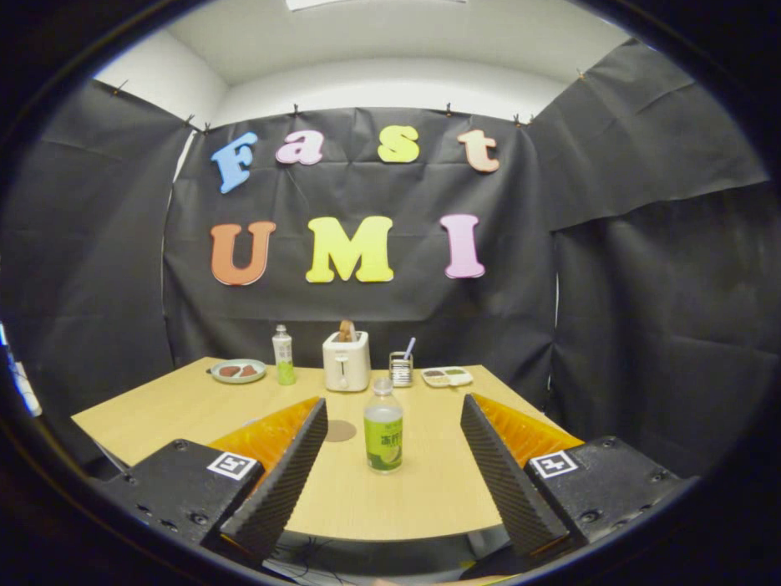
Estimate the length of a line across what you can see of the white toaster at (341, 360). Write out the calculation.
Physical size ≈ 12.8 cm
Opposite edges: (323, 362), (369, 359)
Size in pixels = √((369 - 323)² + (362 - 359)²) = 46 px
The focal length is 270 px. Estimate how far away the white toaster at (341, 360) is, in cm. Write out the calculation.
Depth = focal length · physical size / size in pixels = 270 · 12.8 / 46 = 75.1 cm
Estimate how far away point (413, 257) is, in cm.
103.1
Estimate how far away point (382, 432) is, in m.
0.338
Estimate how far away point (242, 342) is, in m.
0.941
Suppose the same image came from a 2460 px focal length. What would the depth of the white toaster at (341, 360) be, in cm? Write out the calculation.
Depth = focal length · physical size / size in pixels = 2460 · 12.8 / 46 = 684.5 cm
